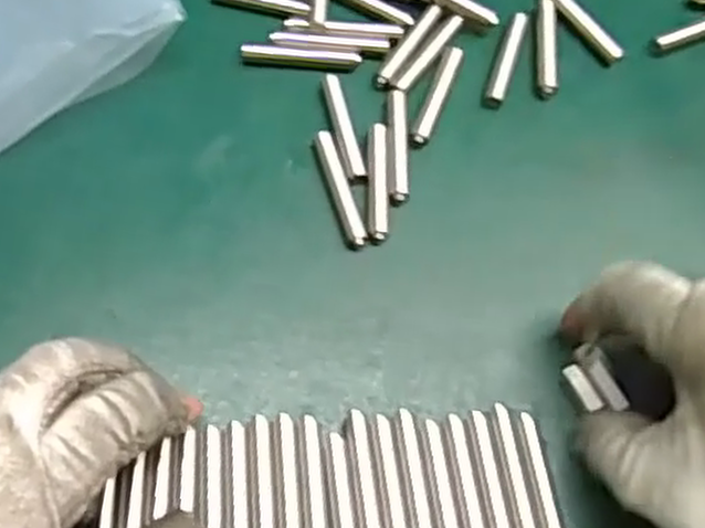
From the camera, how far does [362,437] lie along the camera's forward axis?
28.6cm

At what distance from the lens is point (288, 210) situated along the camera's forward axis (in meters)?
0.323

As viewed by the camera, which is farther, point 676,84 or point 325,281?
point 676,84

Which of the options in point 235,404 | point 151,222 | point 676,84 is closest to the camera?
point 235,404

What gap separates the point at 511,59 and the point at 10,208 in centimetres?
20.9

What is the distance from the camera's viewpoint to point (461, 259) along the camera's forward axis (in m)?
0.324

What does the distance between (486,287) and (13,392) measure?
0.168 meters

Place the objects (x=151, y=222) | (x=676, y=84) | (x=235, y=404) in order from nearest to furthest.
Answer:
(x=235, y=404) → (x=151, y=222) → (x=676, y=84)

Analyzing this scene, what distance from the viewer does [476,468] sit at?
286mm

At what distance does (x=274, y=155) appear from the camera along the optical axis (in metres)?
0.331

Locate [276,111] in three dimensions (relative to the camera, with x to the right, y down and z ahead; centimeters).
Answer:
(-3.0, -6.1, 33.9)

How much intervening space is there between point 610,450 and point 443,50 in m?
0.171

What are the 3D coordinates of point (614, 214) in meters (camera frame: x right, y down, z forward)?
(0.098, -0.019, 0.339)

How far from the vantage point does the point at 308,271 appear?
0.314 m

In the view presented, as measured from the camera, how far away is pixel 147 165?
325 millimetres

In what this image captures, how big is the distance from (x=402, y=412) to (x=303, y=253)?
6.7 cm

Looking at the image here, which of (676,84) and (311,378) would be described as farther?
(676,84)

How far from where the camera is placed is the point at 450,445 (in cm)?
28.9

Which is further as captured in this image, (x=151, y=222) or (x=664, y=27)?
(x=664, y=27)

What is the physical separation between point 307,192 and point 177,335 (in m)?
0.074

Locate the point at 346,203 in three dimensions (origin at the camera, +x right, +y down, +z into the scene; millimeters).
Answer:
(-3, -23, 321)

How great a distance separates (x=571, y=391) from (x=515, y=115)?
0.113 metres

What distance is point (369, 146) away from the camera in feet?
1.094
